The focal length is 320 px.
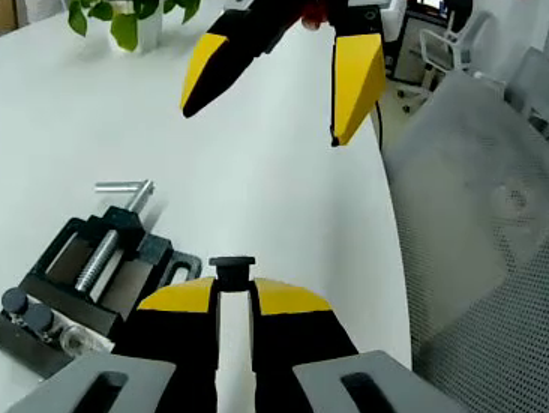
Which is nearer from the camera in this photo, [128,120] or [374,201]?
[374,201]

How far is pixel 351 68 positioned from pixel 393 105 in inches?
101.56

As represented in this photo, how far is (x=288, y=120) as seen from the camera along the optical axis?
47.8cm

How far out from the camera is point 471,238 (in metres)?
0.26

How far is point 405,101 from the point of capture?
2504mm

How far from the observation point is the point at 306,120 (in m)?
0.48

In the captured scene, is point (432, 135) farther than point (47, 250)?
Yes

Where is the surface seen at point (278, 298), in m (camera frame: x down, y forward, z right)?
(0.031, 0.103, 0.002)

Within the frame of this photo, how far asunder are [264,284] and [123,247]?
0.17m

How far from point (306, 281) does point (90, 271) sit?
0.18 metres

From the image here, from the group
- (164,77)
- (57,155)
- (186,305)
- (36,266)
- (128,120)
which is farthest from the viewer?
(164,77)

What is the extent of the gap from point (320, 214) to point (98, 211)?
0.763ft

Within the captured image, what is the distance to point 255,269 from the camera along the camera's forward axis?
278 millimetres

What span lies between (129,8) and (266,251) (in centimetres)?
59.0

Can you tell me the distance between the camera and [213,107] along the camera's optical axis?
47.8cm

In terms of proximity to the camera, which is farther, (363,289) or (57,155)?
(57,155)

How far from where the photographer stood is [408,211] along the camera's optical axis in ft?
1.15

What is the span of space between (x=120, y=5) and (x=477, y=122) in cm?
68.7

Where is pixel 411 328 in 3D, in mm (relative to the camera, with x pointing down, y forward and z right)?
(117, 261, 128)

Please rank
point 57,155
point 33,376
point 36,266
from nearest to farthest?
point 33,376
point 36,266
point 57,155

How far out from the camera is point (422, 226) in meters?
0.32

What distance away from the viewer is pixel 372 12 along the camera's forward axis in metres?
0.12

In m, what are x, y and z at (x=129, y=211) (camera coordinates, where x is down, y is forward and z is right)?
(0.007, 0.239, -0.116)
